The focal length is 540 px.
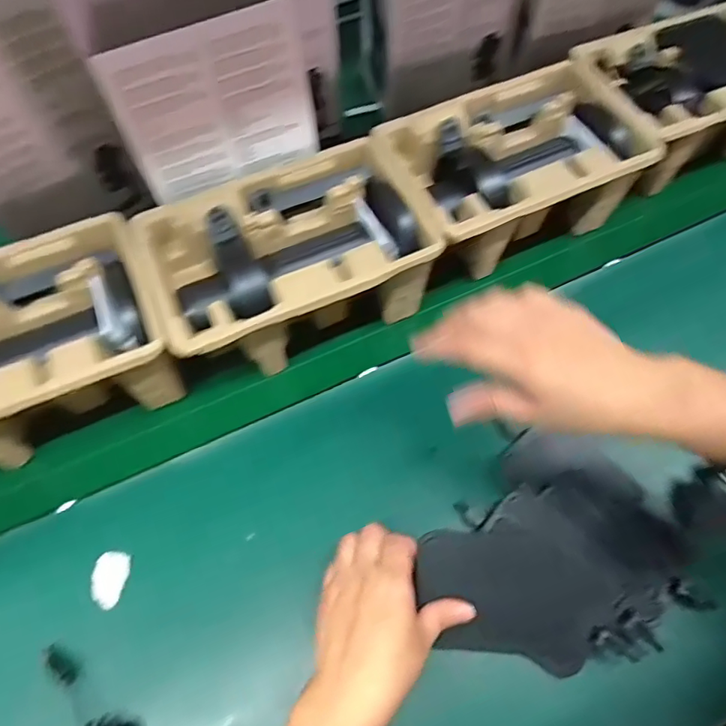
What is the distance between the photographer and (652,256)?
1.045 m

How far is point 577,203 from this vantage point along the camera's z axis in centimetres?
54.4

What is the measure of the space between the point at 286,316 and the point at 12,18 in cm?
30.1

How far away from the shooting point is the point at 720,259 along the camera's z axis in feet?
2.824

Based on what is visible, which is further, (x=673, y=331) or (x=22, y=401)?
(x=673, y=331)

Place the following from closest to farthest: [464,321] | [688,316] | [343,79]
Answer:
1. [464,321]
2. [343,79]
3. [688,316]

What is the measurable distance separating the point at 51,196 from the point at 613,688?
63.0cm

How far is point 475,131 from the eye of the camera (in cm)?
50.3

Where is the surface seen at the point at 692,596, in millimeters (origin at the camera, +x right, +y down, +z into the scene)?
(236, 167, 384)

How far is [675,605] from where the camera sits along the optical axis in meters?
0.392

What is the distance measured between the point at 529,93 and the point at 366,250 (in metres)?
0.253

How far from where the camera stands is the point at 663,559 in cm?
38.8

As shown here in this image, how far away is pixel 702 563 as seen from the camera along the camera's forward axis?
37.3 cm

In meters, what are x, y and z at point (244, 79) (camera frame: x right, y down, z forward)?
(-0.092, -0.221, 0.416)

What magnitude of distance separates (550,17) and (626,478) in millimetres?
488

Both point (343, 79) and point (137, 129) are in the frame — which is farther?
point (343, 79)

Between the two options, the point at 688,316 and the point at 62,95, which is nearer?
the point at 62,95

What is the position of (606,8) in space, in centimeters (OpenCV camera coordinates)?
(27.0, -39.3, 59.4)

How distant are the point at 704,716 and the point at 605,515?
0.147 m

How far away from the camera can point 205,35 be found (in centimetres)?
37.5

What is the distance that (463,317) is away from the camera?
348 mm

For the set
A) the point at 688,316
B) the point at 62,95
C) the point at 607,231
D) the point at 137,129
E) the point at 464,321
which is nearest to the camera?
the point at 464,321

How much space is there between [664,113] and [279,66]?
0.370 metres
